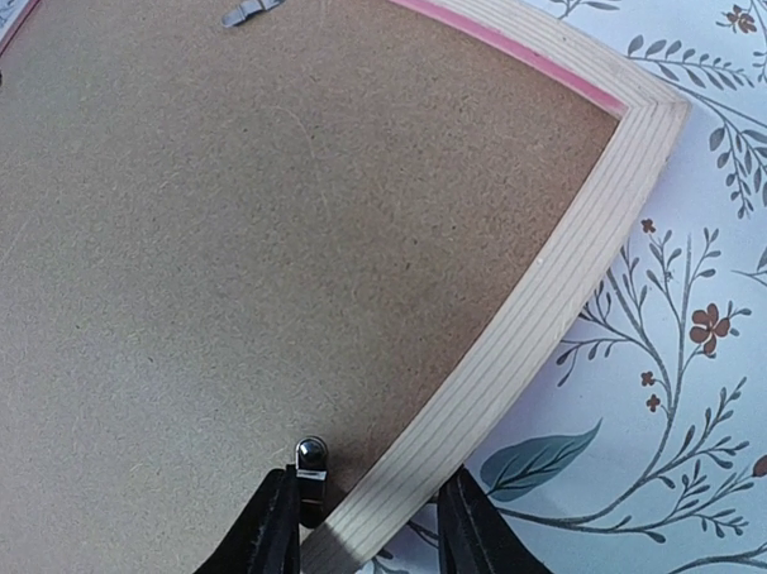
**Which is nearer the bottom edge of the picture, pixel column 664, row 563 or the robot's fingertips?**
Pixel column 664, row 563 is closer to the bottom edge than the robot's fingertips.

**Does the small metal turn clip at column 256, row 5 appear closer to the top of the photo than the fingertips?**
Yes.

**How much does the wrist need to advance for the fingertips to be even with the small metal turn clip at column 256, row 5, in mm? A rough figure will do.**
Approximately 97 millimetres.

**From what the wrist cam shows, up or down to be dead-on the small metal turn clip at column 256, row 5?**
Nudge it up.

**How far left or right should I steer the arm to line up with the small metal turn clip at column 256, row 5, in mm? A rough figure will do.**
My estimate is 39 millimetres left.

